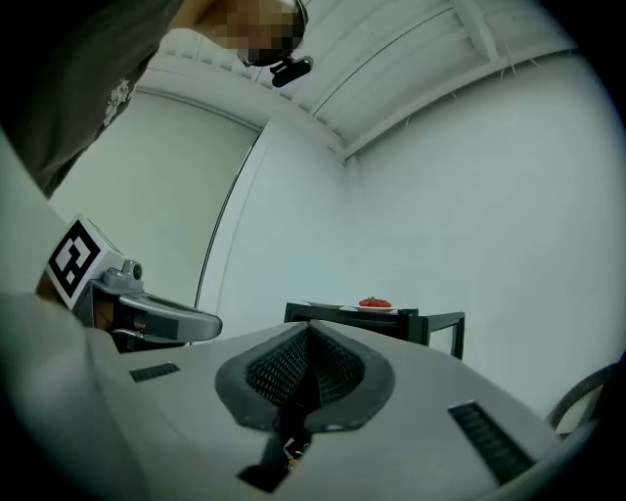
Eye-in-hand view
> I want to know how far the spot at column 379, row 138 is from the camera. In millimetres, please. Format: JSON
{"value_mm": 1408}
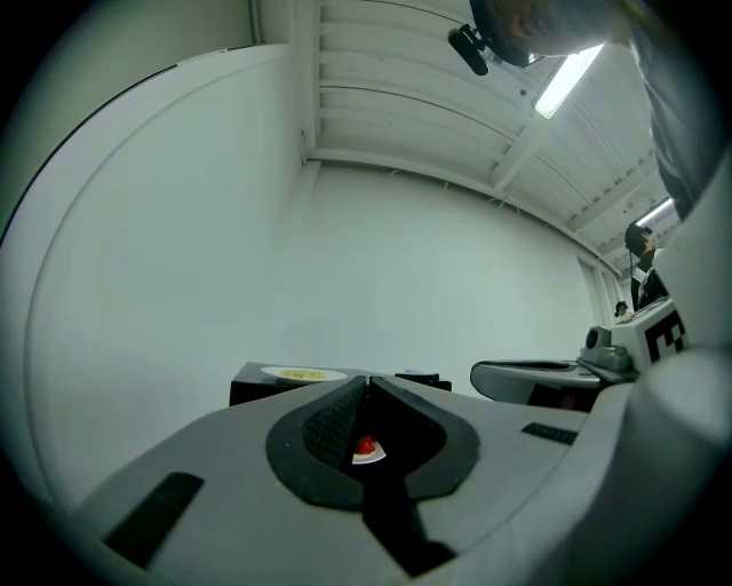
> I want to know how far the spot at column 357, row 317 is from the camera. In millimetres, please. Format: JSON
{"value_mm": 1063}
